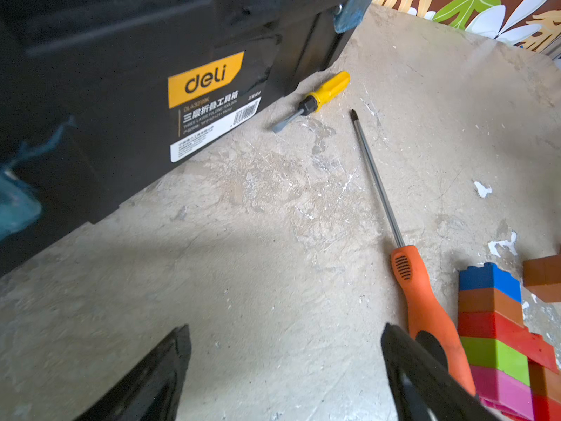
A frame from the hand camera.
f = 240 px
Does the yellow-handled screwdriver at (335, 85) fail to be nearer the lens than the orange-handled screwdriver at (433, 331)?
yes
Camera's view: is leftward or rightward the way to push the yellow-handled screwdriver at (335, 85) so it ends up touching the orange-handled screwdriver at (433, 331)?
rightward
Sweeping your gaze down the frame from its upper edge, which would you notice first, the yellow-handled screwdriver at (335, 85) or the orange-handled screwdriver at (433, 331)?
the yellow-handled screwdriver
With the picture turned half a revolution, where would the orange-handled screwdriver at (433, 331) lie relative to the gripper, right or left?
left
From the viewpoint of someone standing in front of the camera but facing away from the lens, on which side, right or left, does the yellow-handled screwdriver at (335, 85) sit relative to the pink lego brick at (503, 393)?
left
